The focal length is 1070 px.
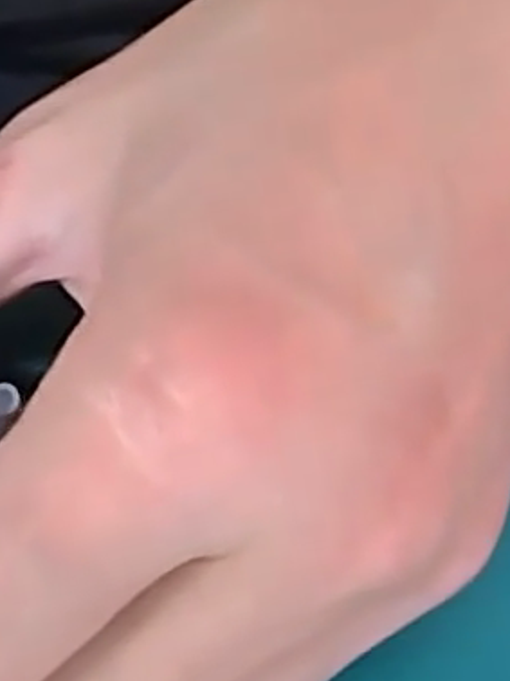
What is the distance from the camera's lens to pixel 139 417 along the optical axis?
113 mm

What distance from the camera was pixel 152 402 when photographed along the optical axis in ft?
0.37

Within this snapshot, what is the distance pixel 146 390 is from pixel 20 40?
27.0 centimetres

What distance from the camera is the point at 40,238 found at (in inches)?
6.11

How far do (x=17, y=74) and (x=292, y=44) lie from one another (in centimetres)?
25.4

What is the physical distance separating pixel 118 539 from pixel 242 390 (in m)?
0.02

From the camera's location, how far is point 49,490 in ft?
0.37

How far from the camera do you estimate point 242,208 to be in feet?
0.40

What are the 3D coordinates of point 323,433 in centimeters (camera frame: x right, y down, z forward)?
(0.8, 1.0, 11.7)

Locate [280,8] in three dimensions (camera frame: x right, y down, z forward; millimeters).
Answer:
(3, -43, 140)

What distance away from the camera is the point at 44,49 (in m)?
0.36

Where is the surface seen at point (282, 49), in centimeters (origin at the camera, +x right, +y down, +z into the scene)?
(0.4, -3.6, 13.5)

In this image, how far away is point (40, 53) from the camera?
1.181 ft

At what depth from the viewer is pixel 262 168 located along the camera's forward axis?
0.409 feet

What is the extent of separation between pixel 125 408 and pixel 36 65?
0.909ft

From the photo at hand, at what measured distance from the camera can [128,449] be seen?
0.370 ft
